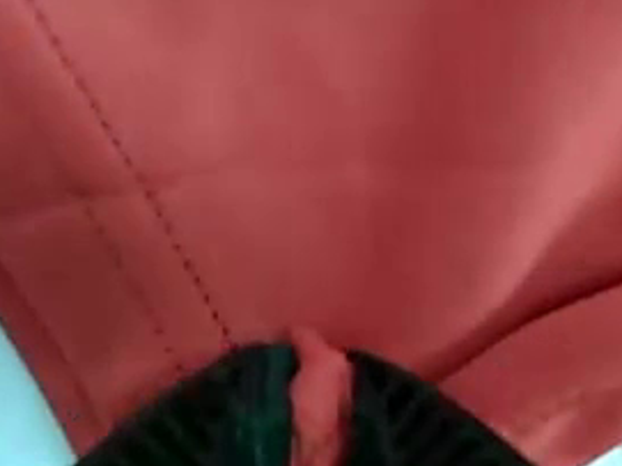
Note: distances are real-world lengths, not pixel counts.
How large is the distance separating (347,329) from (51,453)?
5.0 centimetres

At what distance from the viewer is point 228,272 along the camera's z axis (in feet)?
0.412

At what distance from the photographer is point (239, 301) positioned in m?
0.127

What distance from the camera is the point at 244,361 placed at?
124mm

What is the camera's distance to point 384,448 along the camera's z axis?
11.0 cm

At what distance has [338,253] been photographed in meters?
0.126

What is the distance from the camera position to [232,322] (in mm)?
128

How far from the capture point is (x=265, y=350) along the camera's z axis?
0.416ft

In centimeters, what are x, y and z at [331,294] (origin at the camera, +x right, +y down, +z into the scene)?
(0.3, 0.8, 12.8)

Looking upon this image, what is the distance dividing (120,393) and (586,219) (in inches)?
2.46

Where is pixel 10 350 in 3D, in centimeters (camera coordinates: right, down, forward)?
(-4.0, 1.6, 14.1)

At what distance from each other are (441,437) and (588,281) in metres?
0.035

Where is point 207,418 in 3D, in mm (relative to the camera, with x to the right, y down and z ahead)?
(-11, 20, 115)

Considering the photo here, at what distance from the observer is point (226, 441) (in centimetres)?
11.1

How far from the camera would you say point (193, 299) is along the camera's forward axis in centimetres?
12.7
